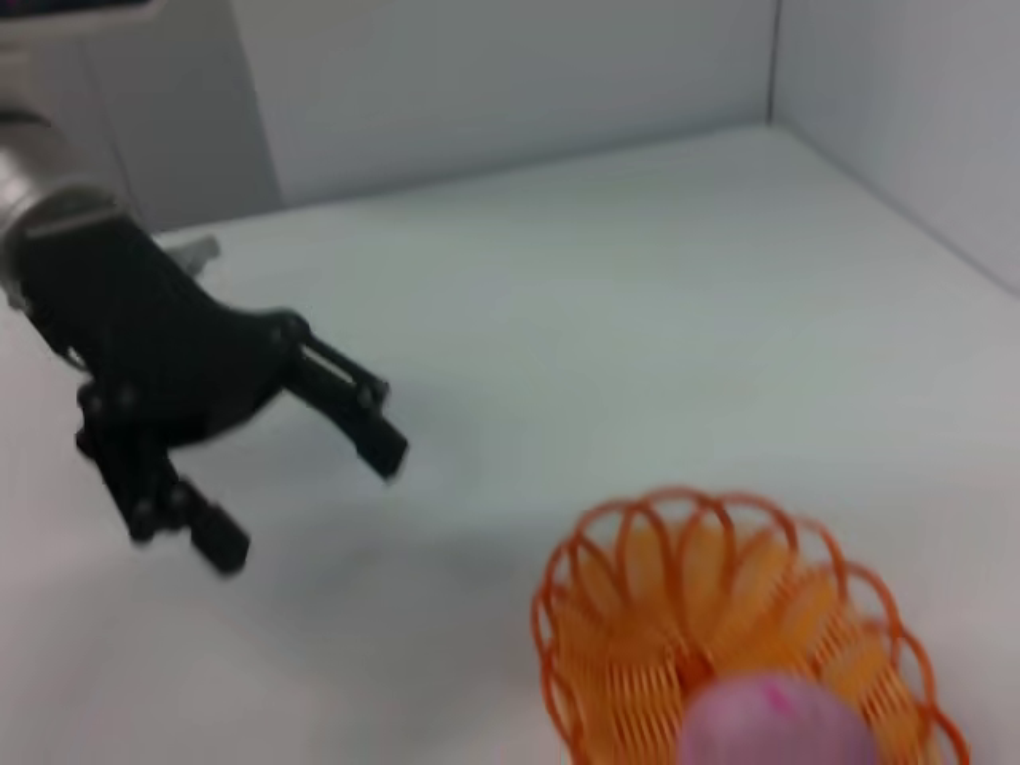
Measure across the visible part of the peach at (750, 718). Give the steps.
Real size ≈ 5.2 cm
Endpoints: (684, 718), (861, 718)
Size in pixels = 861 − 684 = 177 px
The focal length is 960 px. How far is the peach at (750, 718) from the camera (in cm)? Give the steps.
Depth = focal length × real size ÷ size in pixels = 960 × 5.2 ÷ 177 = 28.2 cm
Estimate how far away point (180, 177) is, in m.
1.097
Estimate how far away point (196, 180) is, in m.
1.103
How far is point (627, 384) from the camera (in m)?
0.524
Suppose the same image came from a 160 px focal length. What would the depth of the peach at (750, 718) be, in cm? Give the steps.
Depth = focal length × real size ÷ size in pixels = 160 × 5.2 ÷ 177 = 4.7 cm
